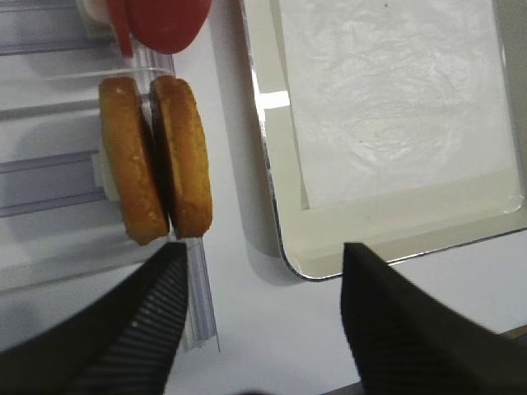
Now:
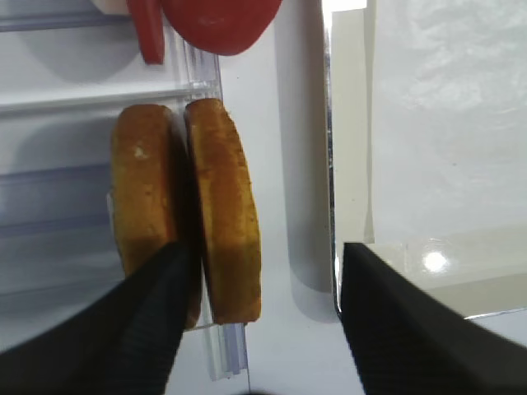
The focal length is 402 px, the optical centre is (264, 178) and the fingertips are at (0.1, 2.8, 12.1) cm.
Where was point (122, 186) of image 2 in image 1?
[108, 108]
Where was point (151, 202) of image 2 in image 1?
[129, 115]
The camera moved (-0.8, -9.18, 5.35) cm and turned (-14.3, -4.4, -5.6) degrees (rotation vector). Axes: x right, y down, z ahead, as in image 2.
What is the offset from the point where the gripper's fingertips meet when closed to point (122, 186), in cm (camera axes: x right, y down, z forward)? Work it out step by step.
In image 1: (108, 108)
Lens distortion: small
Corrected for the turn = (108, 108) rotated by (14.3, 4.4, 5.6) degrees = (144, -14)
Parallax in y = -14 − 186 = -200 px
Pixels from centre = -14 − 178 = -192 px
Depth = (focal length × move down − pixels from centre × move ahead) / parallax = (402 × (-9.18) − (-192) × 5.35) / (-200) = (-3690.36 − (-1027.2)) / (-200) = -2663.16 / (-200) = 13.3 cm
Right of the camera = (x − centre x) × depth / focal length = (122 − 264) × 13.3 / 402 = -4.7 cm
Down from the camera = (y − centre y) × depth / focal length = (186 − 178) × 13.3 / 402 = 0.3 cm
Offset = (right, down, depth) − fingertips = (-4.7, 0.3, 13.3) − (0.1, 2.8, 12.1) = (-4.8, -2.5, 1.2) cm
Would the fingertips close on that exact spot? no
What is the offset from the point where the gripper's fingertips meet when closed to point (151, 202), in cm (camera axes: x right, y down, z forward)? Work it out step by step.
In image 1: (129, 115)
Lens distortion: small
Corrected for the turn = (129, 115) rotated by (14.3, 4.4, 5.6) degrees = (166, -4)
Parallax in y = -4 − 202 = -206 px
Pixels from centre = -4 − 178 = -182 px
Depth = (focal length × move down − pixels from centre × move ahead) / parallax = (402 × (-9.18) − (-182) × 5.35) / (-206) = (-3690.36 − (-973.7)) / (-206) = -2716.66 / (-206) = 13.2 cm
Right of the camera = (x − centre x) × depth / focal length = (151 − 264) × 13.2 / 402 = -3.7 cm
Down from the camera = (y − centre y) × depth / focal length = (202 − 178) × 13.2 / 402 = 0.8 cm
Offset = (right, down, depth) − fingertips = (-3.7, 0.8, 13.2) − (0.1, 2.8, 12.1) = (-3.8, -2.0, 1.1) cm
Would the fingertips close on that exact spot? no
